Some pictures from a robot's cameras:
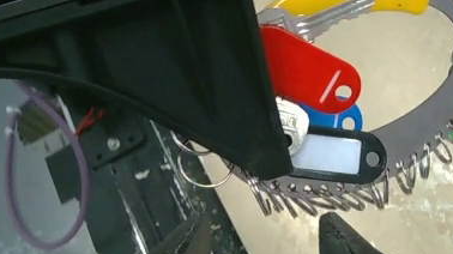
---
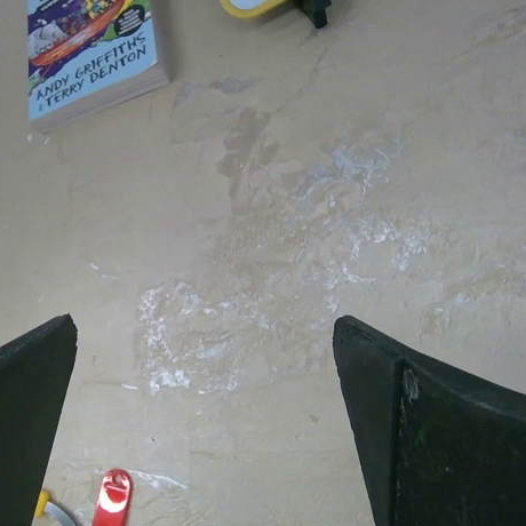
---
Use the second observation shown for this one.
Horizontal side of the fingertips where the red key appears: left
